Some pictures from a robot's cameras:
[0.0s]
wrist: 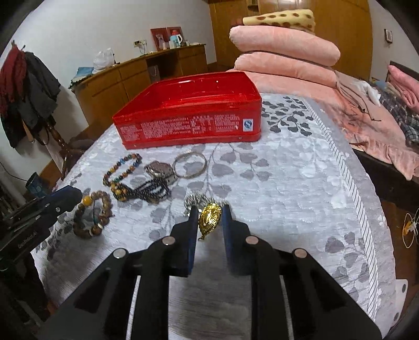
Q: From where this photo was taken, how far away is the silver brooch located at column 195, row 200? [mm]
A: 174 millimeters
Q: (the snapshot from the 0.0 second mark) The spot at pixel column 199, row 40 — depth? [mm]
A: 2550 millimeters
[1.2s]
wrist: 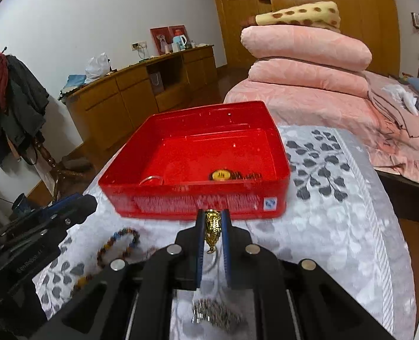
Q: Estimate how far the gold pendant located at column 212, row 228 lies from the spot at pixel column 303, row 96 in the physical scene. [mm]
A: 747 millimeters
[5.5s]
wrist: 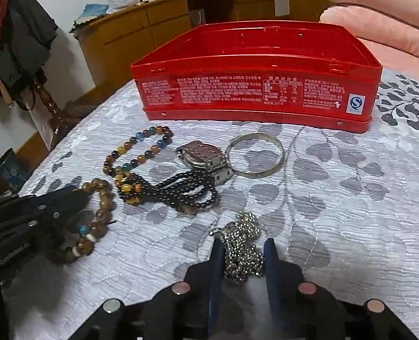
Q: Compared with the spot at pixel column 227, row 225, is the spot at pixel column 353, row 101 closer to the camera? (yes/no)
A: No
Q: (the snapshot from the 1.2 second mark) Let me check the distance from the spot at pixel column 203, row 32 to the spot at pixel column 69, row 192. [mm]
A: 3260 millimeters
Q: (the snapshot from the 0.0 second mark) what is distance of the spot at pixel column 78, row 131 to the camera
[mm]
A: 1358 millimeters
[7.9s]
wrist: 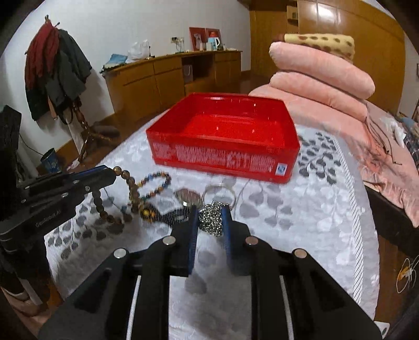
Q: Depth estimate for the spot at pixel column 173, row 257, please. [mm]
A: 67 millimeters
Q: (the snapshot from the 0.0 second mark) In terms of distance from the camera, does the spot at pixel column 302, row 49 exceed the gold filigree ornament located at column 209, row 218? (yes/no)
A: Yes
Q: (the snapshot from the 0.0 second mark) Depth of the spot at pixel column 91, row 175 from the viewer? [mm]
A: 231 millimeters
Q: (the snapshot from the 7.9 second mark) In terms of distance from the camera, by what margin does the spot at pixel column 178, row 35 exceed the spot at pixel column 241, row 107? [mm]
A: 1258 millimeters
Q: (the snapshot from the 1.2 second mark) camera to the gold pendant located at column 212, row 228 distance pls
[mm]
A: 118 millimeters
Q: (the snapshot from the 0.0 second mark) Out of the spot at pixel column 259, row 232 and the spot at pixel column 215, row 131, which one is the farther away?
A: The spot at pixel column 215, row 131
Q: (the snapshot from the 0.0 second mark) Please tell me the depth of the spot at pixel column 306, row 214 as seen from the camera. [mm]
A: 145 millimeters
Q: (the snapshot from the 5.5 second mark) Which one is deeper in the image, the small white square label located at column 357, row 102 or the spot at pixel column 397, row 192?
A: The small white square label located at column 357, row 102
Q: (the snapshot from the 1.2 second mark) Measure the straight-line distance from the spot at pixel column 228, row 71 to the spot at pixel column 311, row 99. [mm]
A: 3151 millimeters
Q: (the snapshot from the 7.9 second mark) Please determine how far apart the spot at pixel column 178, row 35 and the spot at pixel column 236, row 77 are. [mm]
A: 1204 millimeters
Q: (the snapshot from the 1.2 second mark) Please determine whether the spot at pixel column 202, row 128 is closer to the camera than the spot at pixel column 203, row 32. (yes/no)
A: Yes
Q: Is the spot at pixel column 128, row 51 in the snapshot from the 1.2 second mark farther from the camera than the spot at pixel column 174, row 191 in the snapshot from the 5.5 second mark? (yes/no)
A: Yes
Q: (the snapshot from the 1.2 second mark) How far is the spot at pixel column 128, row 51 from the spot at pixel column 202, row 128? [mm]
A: 2111 millimeters
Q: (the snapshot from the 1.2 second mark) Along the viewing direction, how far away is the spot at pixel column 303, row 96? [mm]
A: 647 millimeters
